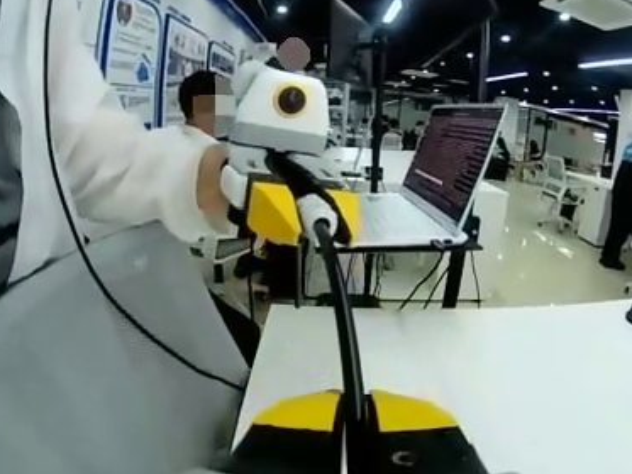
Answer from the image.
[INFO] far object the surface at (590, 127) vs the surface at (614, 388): surface at (590, 127)
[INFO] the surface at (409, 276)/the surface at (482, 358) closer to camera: surface at (482, 358)
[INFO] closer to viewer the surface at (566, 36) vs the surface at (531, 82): surface at (566, 36)
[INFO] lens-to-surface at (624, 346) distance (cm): 47
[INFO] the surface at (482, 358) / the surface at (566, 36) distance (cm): 506
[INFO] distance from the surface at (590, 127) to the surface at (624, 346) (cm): 609
